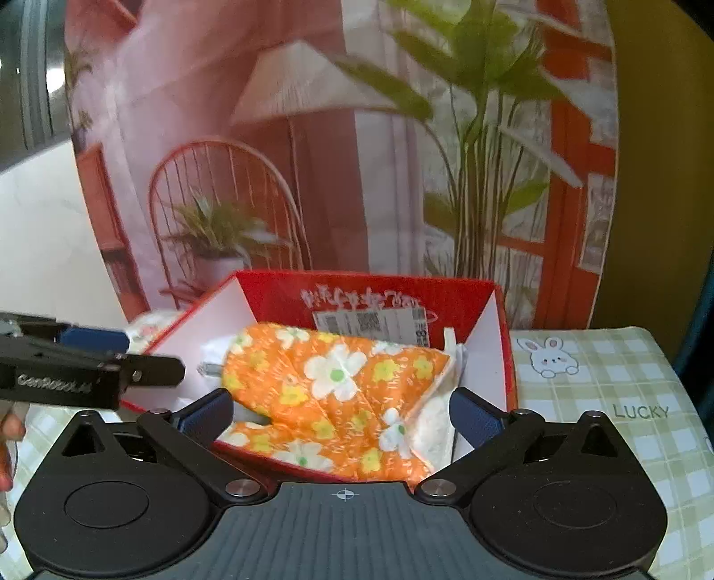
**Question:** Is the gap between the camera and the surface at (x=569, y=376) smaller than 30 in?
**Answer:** Yes

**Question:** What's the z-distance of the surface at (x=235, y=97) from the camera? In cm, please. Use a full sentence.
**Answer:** The surface at (x=235, y=97) appears at a camera distance of 46.2 cm.

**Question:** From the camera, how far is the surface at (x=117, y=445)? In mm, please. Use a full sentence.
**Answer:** The surface at (x=117, y=445) appears at a camera distance of 62 mm.

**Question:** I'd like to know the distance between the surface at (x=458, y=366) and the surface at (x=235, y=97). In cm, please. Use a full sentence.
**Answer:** The surface at (x=458, y=366) and the surface at (x=235, y=97) are 53.0 cm apart.

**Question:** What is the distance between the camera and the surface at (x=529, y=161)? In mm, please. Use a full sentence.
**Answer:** The camera is separated from the surface at (x=529, y=161) by 372 mm.

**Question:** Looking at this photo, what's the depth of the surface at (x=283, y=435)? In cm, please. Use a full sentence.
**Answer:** The estimated depth of the surface at (x=283, y=435) from the camera is 23.5 cm.

